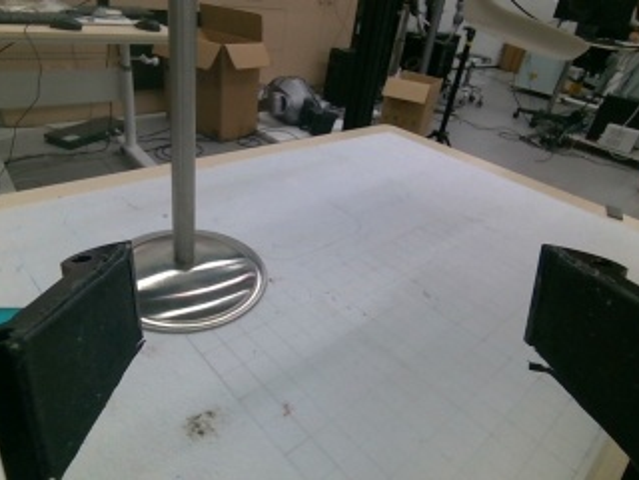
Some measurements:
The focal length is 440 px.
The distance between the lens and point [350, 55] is 3.1 meters.
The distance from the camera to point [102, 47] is 2.0 meters.
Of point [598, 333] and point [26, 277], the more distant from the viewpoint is point [26, 277].
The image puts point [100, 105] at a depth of 2.3 meters.
